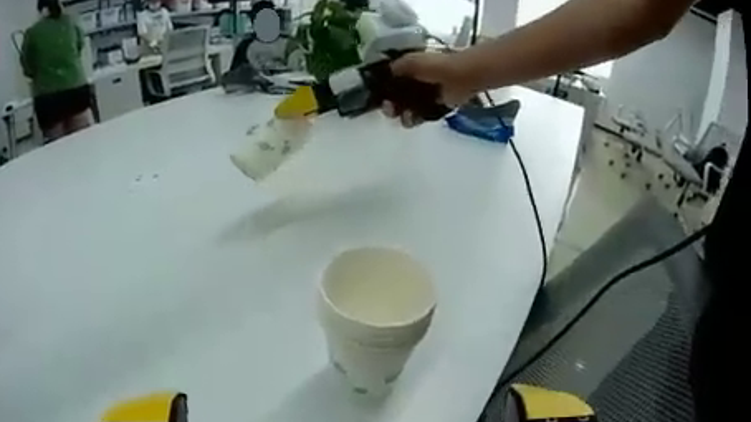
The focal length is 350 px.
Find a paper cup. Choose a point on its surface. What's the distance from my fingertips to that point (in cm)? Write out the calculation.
Where the fingertips would meet: at (336, 366), depth: about 12.4 cm
Paper cup: at (272, 141), depth: about 37.8 cm
Forward = object depth - fingertip depth = 37.8 - 12.4 = 25.4 cm
Right of the fingertips: about -7.7 cm
Down from the fingertips: about -15.2 cm
Distance = sqrt(forward^2 + right^2 + down^2) = sqrt(25.4^2 + (-7.7)^2 + (-15.2)^2) = 30.6 cm
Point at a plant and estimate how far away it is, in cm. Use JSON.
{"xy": [330, 40], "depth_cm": 73.7}
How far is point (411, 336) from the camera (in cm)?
19.9
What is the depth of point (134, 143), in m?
0.71
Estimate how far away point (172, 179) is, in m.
0.55
